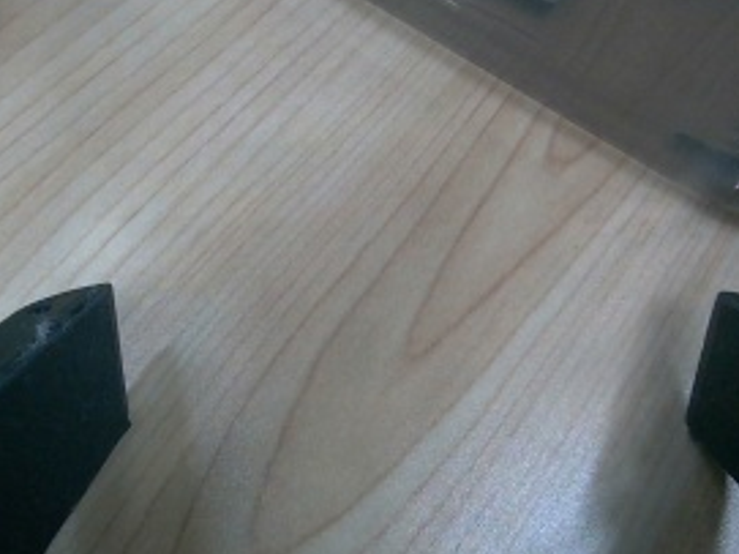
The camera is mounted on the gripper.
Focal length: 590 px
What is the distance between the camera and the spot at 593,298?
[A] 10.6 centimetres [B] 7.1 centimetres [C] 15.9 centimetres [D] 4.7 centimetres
[A] 10.6 centimetres
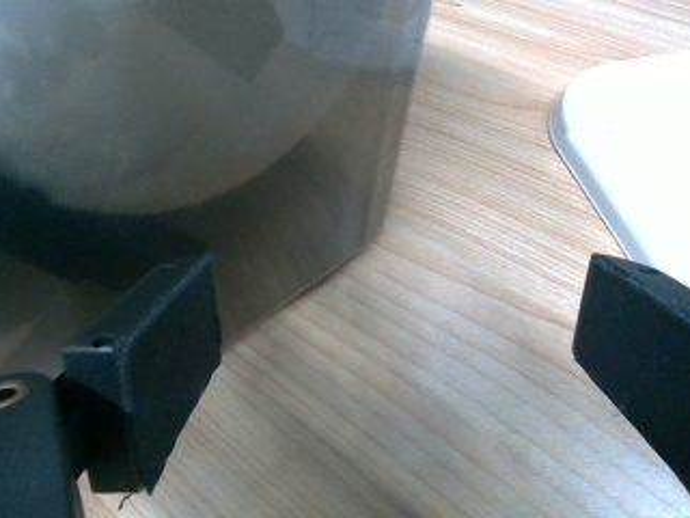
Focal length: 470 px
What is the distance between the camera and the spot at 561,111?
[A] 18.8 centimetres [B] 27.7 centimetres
[A] 18.8 centimetres
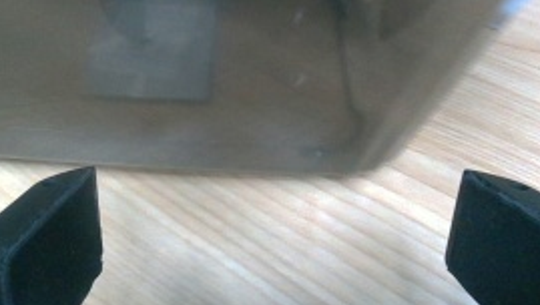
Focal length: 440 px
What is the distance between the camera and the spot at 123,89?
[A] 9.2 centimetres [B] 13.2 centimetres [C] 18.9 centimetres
[A] 9.2 centimetres
